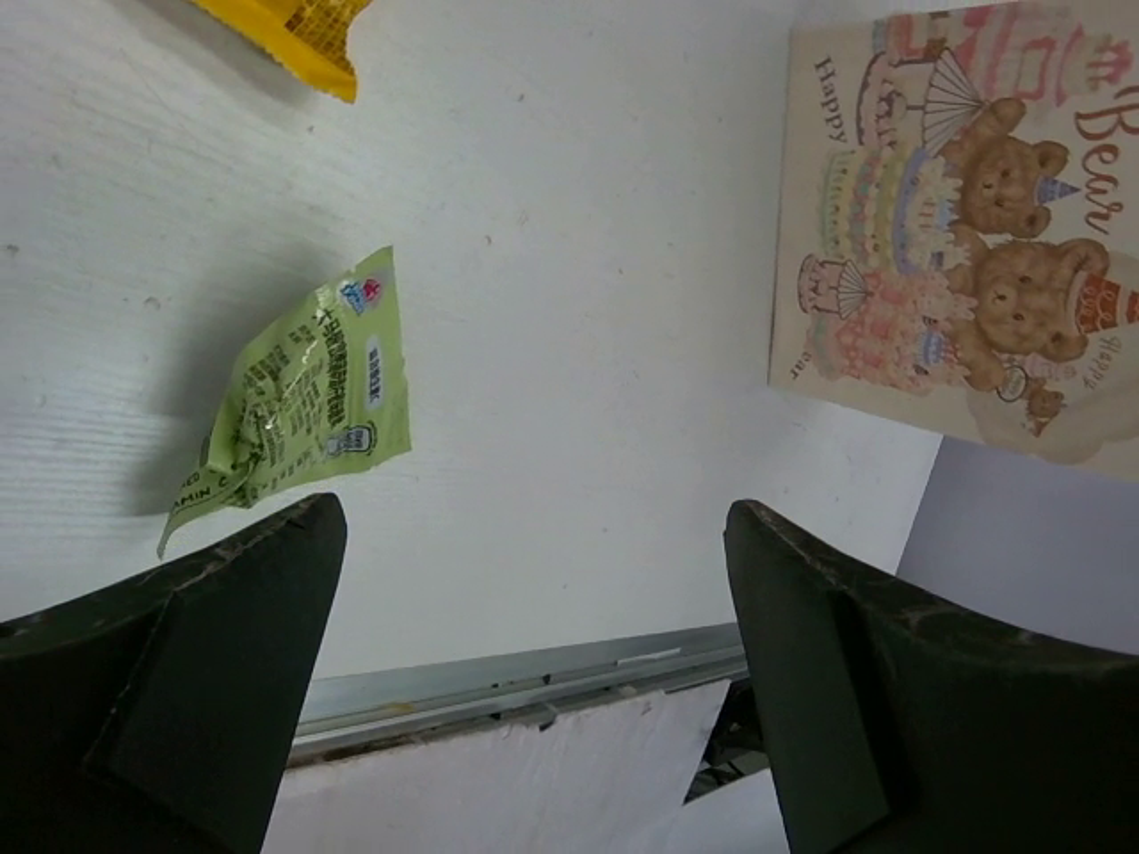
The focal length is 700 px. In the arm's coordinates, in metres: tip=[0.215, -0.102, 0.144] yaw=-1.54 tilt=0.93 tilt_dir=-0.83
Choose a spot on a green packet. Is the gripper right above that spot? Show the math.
Green packet: at (314, 408)
Spot straight below the gripper: (317, 415)
Error right in the picture ≈ -0.001 m
Error up in the picture ≈ 0.003 m
Picture right, in the arm's axes = (cos(yaw), sin(yaw)) = (cos(-1.54), sin(-1.54)) = (0.031, -1.000)
Picture up, in the arm's axes = (-sin(yaw), cos(yaw)) = (1.000, 0.031)
Move = error right × picture right + error up × picture up = -0.001 × (0.031, -1.000) + 0.003 × (1.000, 0.031) = (0.003, 0.001) m
New position = tip + move = (0.215, -0.102) + (0.003, 0.001) = (0.218, -0.101) m
Distance to move = √(0.003² + 0.001²) = 0.003 m
Lined up (within 0.02 m)? 0.003 < 0.02, so yes
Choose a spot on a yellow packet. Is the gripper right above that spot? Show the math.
Yellow packet: at (303, 34)
Spot straight below the gripper: (317, 415)
Error right in the picture ≈ 0.014 m
Error up in the picture ≈ 0.108 m
Picture right, in the arm's axes = (cos(yaw), sin(yaw)) = (cos(-1.54), sin(-1.54)) = (0.031, -1.000)
Picture up, in the arm's axes = (-sin(yaw), cos(yaw)) = (1.000, 0.031)
Move = error right × picture right + error up × picture up = 0.014 × (0.031, -1.000) + 0.108 × (1.000, 0.031) = (0.108, -0.011) m
New position = tip + move = (0.215, -0.102) + (0.108, -0.011) = (0.323, -0.113) m
Distance to move = √(0.108² + (-0.011)²) = 0.109 m
Lined up (within 0.02 m)? 0.109 ≥ 0.02, so no
